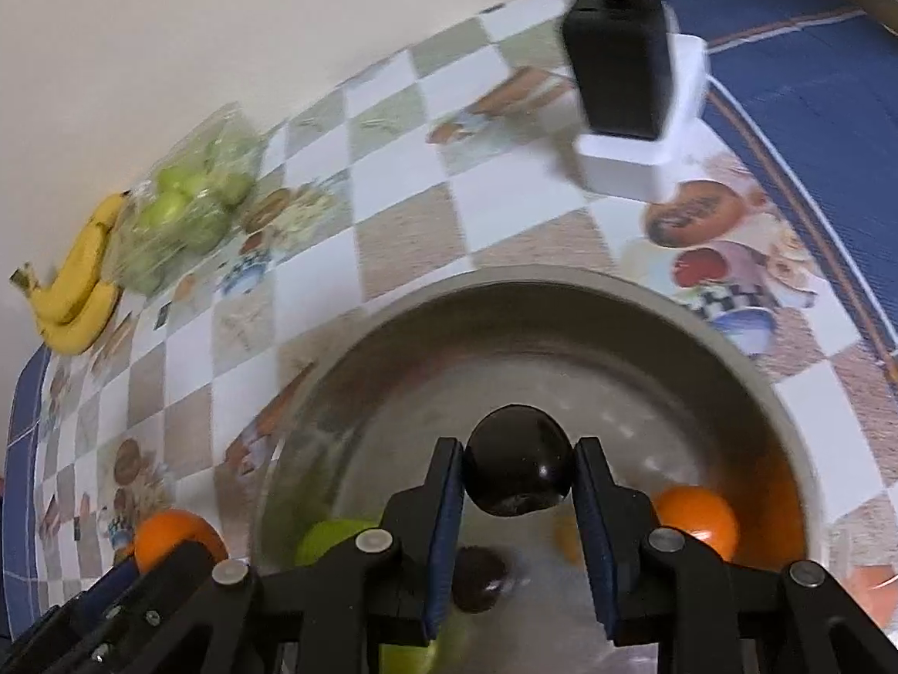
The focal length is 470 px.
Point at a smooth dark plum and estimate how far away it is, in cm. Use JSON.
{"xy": [519, 461], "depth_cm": 10.8}
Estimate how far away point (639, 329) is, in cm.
17.4
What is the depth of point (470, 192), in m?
0.261
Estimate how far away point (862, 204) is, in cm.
18.3
